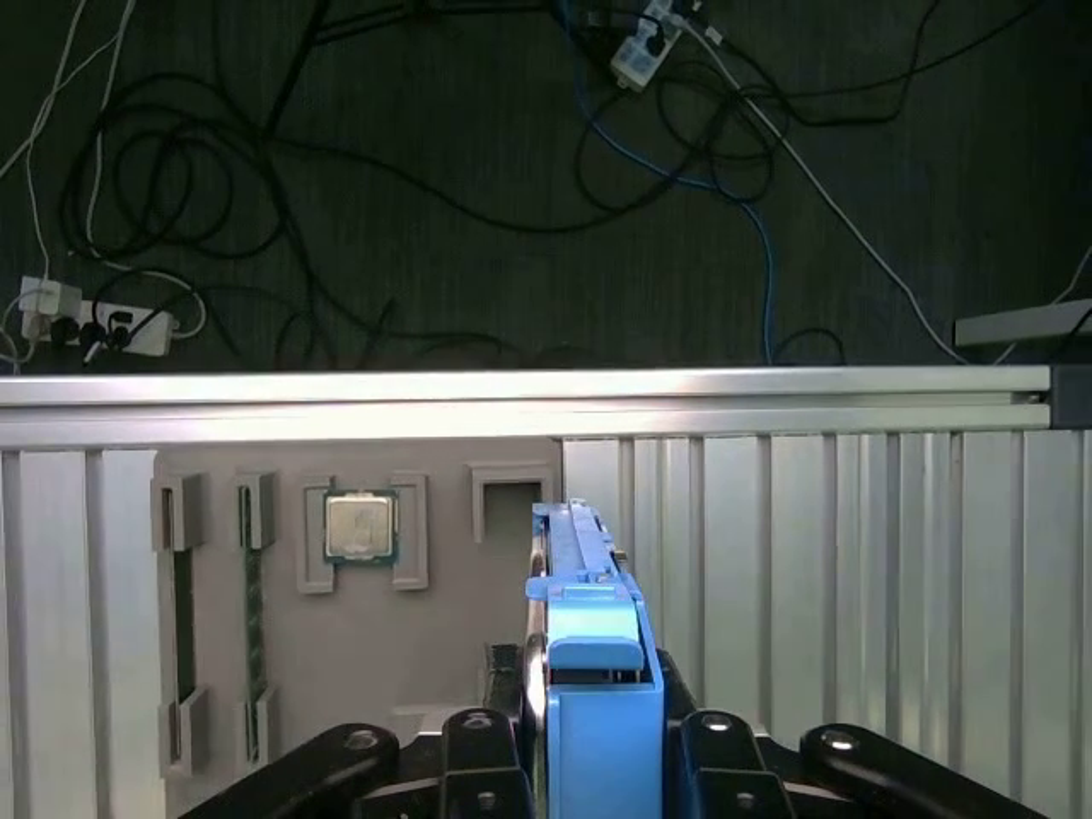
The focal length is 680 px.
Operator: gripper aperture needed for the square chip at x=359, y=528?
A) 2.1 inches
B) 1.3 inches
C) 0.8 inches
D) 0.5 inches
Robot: B) 1.3 inches
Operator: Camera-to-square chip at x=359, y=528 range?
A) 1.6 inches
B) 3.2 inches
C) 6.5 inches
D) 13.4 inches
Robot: D) 13.4 inches
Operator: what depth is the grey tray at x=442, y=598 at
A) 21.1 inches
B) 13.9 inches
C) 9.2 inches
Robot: B) 13.9 inches
